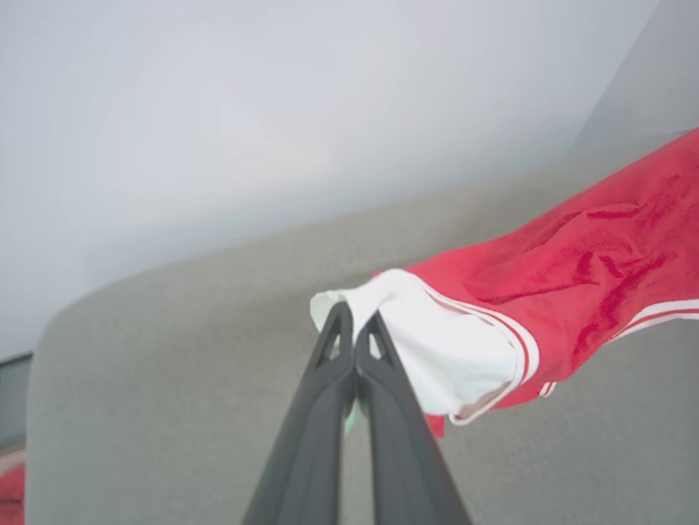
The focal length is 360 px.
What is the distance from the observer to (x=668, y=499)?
325mm

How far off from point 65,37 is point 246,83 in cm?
18.1

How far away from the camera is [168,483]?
13.08 inches

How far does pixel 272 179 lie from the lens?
1.936 feet

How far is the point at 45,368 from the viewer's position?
403 millimetres

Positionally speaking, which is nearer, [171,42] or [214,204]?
[171,42]

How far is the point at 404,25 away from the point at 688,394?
0.557 metres

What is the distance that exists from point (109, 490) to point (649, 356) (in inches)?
23.48

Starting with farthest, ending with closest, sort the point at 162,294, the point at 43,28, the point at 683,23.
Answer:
the point at 683,23 → the point at 162,294 → the point at 43,28

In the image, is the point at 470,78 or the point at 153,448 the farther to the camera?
the point at 470,78

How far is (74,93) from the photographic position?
0.395 meters

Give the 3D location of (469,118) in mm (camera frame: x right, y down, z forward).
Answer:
(210, -251, 623)

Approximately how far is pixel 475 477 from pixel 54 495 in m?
0.413

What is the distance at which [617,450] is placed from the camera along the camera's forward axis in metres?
0.343

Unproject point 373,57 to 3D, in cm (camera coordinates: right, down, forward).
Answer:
(3.2, -27.1, 47.8)

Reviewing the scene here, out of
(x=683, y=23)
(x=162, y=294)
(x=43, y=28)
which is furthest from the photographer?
(x=683, y=23)

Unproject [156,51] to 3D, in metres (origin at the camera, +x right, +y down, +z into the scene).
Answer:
(-0.207, -0.226, 0.390)

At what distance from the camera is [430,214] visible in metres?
0.510

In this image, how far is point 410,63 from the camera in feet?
1.647

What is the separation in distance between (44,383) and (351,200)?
0.527 metres

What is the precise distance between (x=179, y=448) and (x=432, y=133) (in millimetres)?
585

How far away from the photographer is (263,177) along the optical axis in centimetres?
58.1

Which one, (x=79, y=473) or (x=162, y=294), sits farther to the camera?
(x=162, y=294)
